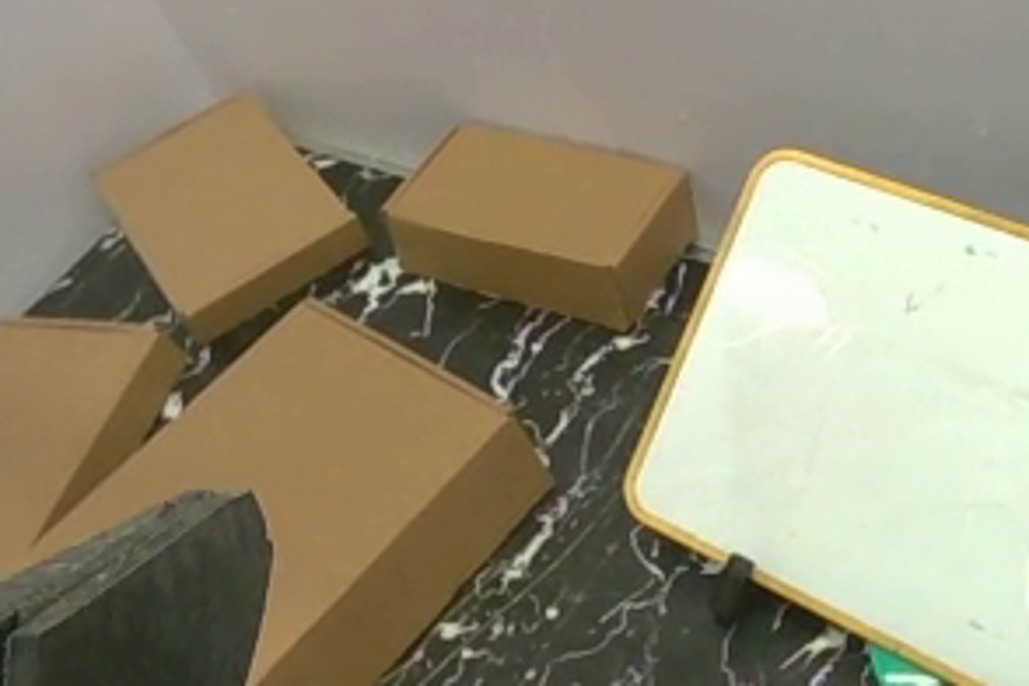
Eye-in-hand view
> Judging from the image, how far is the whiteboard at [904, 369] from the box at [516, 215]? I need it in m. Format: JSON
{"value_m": 0.310}
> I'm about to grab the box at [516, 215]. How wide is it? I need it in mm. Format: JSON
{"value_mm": 111}
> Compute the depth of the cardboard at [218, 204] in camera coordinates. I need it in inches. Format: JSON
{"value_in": 38.0}
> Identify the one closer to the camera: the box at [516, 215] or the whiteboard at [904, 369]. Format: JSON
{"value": "whiteboard"}
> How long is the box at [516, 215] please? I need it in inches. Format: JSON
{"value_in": 7.4}
